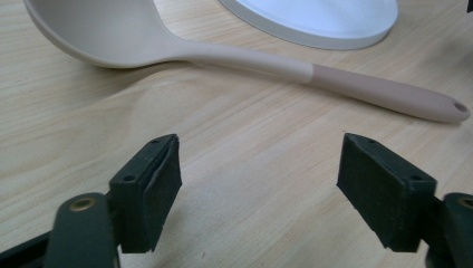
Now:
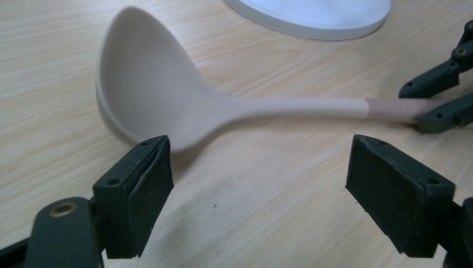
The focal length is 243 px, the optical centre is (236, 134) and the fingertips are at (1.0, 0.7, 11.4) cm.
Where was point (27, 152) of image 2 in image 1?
out of view
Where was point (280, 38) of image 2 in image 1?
[281, 45]
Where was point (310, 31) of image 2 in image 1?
[311, 39]
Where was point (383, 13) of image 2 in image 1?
[390, 22]
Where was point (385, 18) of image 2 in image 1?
[391, 27]
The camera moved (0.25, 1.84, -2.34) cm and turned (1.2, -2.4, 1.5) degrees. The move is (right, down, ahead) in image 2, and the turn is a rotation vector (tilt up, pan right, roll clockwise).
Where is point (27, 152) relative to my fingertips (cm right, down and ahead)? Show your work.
Match in image 1: out of view, so can't triangulate
Depth by eye ≈ 14.1 cm
Right of the camera ≈ -12.3 cm
Down from the camera ≈ 1.1 cm
From the fingertips = (right, down, depth) - fingertips = (-12.3, 1.1, 14.1) - (1.0, 0.7, 11.4) = (-13.3, 0.4, 2.7) cm
Between the fingers? no
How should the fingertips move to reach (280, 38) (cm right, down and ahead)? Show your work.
Match in image 1: (281, 45)
Lens distortion: small
Corrected for the turn = (281, 45) rotated by (-1.2, 2.4, -1.5) degrees = (289, 49)
Shift in y = 49 - 38 = 11 px
Pixels from centre = 49 - 134 = -85 px
Depth = (focal length * move down - pixels from centre * move ahead) / shift = (243 * 1.84 - (-85) * (-2.34)) / 11 = (447.12 - 198.9) / 11 = 248.22 / 11 = 22.6 cm
Right of the camera = (x - centre x) * depth / focal length = (280 - 236) * 22.6 / 243 = 4.1 cm
Down from the camera = (y - centre y) * depth / focal length = (38 - 134) * 22.6 / 243 = -8.9 cm
From the fingertips = (right, down, depth) - fingertips = (4.1, -8.9, 22.6) - (1.0, 0.7, 11.4) = (3.1, -9.6, 11.2) cm
Between the fingers? no
